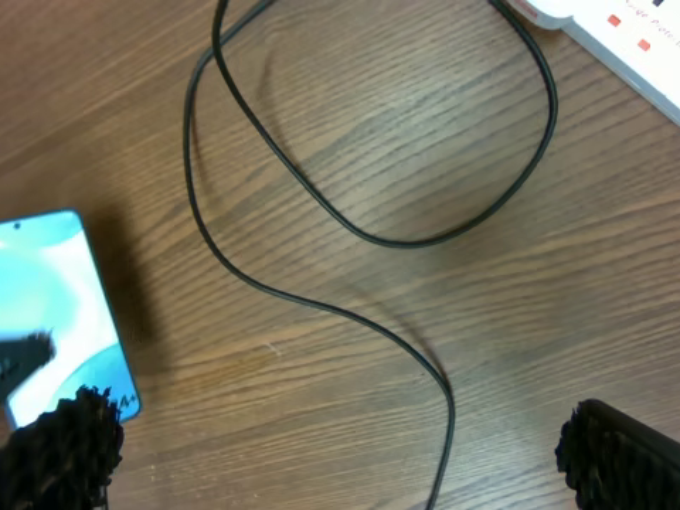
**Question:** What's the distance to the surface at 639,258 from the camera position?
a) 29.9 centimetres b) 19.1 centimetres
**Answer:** a

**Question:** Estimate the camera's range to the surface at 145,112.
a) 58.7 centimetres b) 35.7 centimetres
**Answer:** b

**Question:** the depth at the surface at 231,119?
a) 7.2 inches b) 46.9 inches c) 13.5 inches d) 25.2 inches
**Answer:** c

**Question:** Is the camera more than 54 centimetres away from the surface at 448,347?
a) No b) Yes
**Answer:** a

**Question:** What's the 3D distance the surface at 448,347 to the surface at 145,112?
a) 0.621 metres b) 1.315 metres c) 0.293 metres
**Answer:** c

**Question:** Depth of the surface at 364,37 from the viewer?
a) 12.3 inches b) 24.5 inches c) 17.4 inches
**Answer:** a

